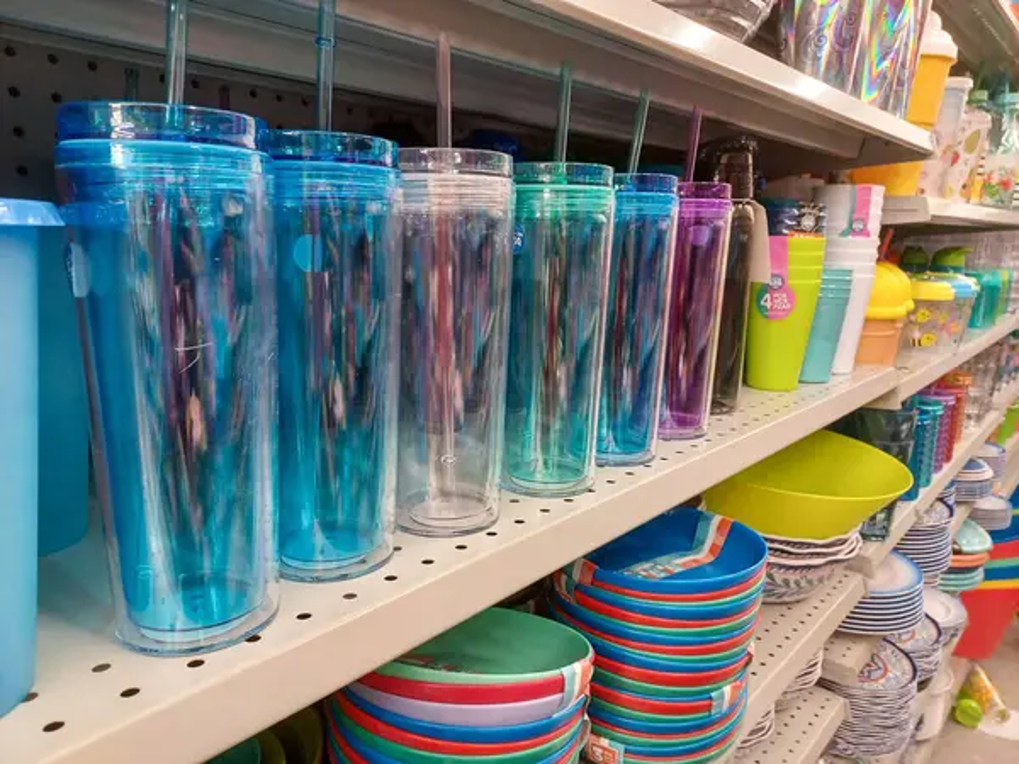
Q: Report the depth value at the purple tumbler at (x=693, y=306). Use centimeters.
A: The camera is separated from the purple tumbler at (x=693, y=306) by 75.4 cm.
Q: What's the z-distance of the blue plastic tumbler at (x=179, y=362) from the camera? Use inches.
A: In this image, the depth of the blue plastic tumbler at (x=179, y=362) is roughly 17.0 in.
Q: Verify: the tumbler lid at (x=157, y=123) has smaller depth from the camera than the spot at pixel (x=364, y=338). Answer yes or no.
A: Yes
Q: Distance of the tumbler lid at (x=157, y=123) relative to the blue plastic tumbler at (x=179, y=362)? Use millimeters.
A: The distance from the blue plastic tumbler at (x=179, y=362) to the tumbler lid at (x=157, y=123) is 91 mm.
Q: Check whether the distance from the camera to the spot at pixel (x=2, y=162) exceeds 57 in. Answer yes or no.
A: No
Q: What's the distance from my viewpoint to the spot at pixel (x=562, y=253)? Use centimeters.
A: The spot at pixel (x=562, y=253) sits 61.4 cm from the camera.
